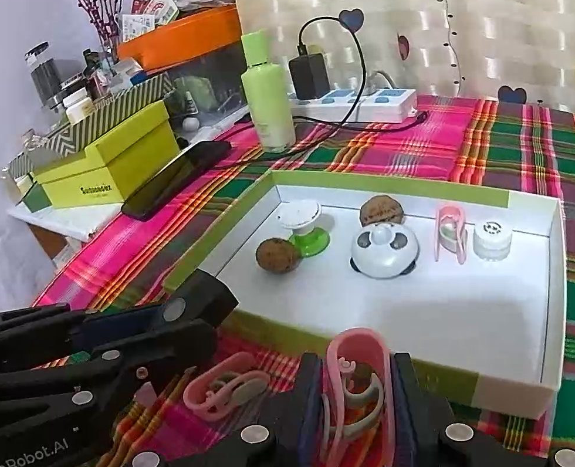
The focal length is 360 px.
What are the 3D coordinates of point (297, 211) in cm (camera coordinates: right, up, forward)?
(0.7, 1.6, 26.2)

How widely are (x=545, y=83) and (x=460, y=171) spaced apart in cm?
29.3

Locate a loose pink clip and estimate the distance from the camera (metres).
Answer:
(225,388), 0.180 metres

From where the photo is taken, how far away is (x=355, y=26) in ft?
1.79

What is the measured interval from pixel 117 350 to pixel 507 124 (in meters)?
0.45

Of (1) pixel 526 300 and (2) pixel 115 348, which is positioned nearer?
(2) pixel 115 348

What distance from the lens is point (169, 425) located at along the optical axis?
188 mm

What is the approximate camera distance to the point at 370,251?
230 millimetres

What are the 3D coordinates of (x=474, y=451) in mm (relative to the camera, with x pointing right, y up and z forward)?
(38, -46, 59)

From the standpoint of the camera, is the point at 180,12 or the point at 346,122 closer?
the point at 346,122

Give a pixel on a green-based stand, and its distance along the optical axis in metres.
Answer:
[304, 226], 0.260 metres

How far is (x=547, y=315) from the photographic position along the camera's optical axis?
166 mm

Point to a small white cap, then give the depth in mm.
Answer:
[491,239], 205 mm

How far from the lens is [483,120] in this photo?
0.39m

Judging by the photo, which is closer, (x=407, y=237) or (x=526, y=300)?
(x=526, y=300)

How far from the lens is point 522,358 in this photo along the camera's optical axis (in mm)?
153

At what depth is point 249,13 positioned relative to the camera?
1.847 ft

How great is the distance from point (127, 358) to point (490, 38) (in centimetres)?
55.9

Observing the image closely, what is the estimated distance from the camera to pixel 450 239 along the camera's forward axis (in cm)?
22.3

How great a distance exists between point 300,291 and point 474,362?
0.404 feet
